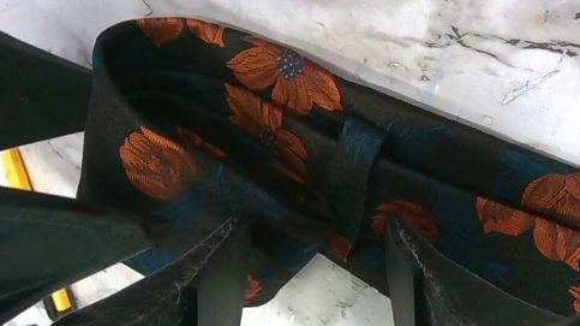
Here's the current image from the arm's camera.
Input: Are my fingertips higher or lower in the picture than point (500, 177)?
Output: The fingertips are lower in the picture.
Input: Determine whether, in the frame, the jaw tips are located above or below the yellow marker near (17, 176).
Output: In the frame, the jaw tips are below the yellow marker near (17, 176).
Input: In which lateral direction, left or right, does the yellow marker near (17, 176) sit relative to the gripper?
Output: To center on the yellow marker near (17, 176), the arm must translate left.
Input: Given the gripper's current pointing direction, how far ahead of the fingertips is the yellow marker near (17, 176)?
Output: Along the tool axis, the yellow marker near (17, 176) sits beyond the tool tip by 7.5 cm.
